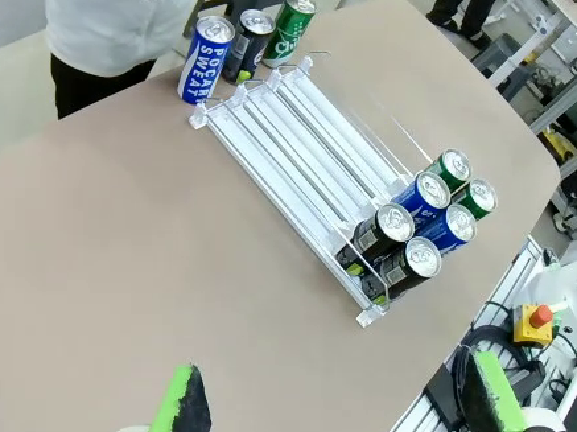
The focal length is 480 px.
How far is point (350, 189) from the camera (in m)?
0.720
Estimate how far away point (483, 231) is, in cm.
81.6
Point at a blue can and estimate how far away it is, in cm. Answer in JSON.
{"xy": [427, 196], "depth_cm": 58.6}
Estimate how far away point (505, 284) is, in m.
1.002
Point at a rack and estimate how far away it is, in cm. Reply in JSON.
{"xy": [309, 151], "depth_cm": 71.8}
